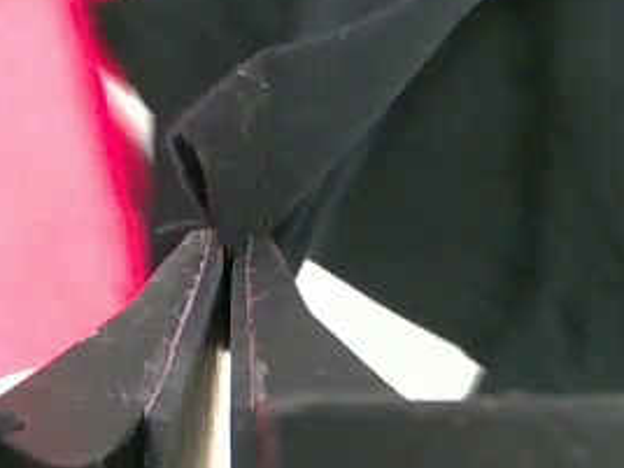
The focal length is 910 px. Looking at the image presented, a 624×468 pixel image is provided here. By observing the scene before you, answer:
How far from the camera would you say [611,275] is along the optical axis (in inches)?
14.48

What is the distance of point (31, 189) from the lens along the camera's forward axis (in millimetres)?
351

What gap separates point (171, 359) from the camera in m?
0.09

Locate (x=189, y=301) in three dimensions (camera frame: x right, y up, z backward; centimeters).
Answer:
(-1.5, -0.8, -11.0)

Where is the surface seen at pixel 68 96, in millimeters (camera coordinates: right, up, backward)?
(-96, 54, -351)

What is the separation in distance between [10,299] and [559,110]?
230 mm

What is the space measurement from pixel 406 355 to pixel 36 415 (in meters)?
0.31

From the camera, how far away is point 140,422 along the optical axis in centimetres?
7.4

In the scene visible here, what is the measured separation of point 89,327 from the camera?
35.2 cm

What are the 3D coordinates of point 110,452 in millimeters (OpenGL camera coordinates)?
(-13, -14, -59)

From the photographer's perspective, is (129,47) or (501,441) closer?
(501,441)

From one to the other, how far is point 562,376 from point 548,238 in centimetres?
5.4

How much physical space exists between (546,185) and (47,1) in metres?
0.21

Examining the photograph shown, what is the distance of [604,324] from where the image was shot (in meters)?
0.37

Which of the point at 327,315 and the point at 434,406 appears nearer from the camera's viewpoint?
the point at 434,406

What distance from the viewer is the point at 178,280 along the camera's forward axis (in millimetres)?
118

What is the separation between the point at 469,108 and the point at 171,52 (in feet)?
0.41

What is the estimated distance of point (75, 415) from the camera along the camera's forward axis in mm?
76

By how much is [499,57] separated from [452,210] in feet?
0.22

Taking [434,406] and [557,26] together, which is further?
[557,26]

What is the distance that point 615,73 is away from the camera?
367mm
